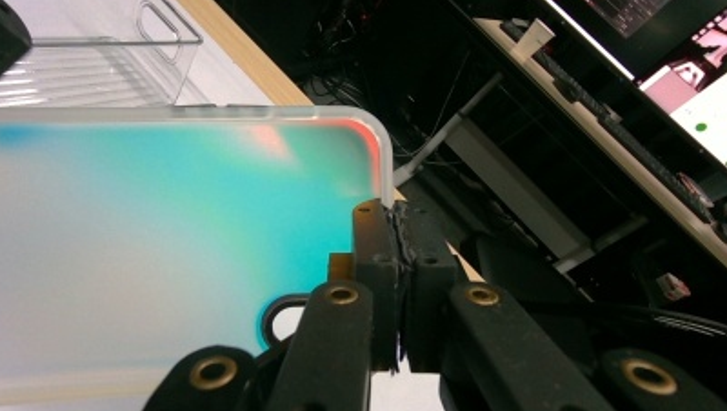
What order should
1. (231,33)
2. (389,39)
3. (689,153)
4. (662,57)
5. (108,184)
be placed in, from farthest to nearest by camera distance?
(389,39) → (689,153) → (662,57) → (231,33) → (108,184)

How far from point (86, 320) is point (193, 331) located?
25 mm

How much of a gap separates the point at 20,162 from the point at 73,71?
295mm

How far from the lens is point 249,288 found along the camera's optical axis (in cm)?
9.8

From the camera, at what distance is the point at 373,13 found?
1.908 m

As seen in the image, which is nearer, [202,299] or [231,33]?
[202,299]

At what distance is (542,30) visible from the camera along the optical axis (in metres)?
1.146

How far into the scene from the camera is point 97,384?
0.093m

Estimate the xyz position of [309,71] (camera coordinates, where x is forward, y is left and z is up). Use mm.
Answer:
(1787, 244, 605)

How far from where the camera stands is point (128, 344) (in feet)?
0.310

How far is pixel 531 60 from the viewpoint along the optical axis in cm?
124.2

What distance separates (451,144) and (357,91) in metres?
0.624

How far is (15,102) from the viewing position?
0.271 m

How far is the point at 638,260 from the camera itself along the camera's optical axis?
1.696 metres

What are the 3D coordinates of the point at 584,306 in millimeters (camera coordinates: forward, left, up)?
(651, -362, -166)

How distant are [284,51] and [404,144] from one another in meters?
0.747

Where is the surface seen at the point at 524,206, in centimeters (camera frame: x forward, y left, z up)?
(167.8, -67.7, -0.4)

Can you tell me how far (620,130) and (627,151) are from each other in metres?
0.154

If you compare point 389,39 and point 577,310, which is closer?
point 577,310

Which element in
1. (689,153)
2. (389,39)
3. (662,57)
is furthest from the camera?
(389,39)

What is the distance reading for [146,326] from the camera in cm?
9.5

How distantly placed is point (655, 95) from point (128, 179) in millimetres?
1614

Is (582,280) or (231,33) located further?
(582,280)
